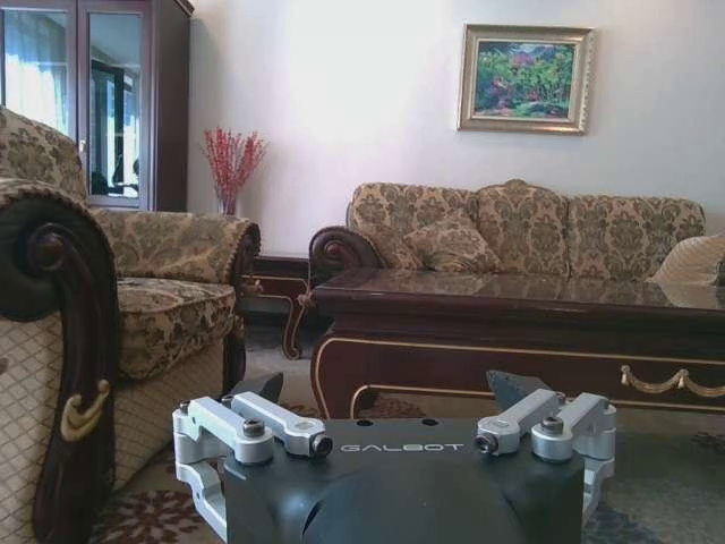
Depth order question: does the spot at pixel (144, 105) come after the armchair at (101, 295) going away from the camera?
yes
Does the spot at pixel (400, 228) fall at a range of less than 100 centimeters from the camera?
no
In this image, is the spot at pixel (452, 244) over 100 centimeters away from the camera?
yes
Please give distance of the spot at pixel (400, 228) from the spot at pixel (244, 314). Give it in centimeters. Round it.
roughly 119 centimeters
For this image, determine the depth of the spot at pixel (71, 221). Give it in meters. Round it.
Estimated at 0.73 meters.
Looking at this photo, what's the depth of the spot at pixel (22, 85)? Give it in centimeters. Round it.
The camera is 265 centimeters from the spot at pixel (22, 85).
